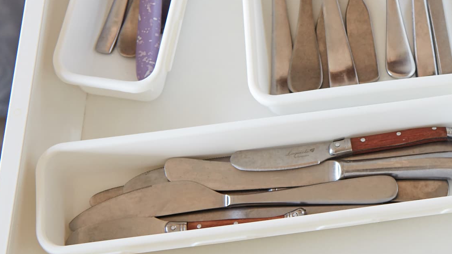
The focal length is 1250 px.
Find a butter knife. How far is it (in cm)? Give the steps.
Position in the image: (212, 198)
Edge pixels: (72, 219), (396, 188)
Apparent size = sqrt((396 - 72)^2 + (219 - 188)^2) = 325 px
True size: about 21.9 cm
Distance from the camera = focal length * true size / apparent size = 1250 * 21.9 / 325 = 84.2 cm
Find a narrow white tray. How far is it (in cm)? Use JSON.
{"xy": [227, 138], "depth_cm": 84.4}
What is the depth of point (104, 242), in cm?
80.3
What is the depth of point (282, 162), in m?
0.844
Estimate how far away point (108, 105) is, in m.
0.898
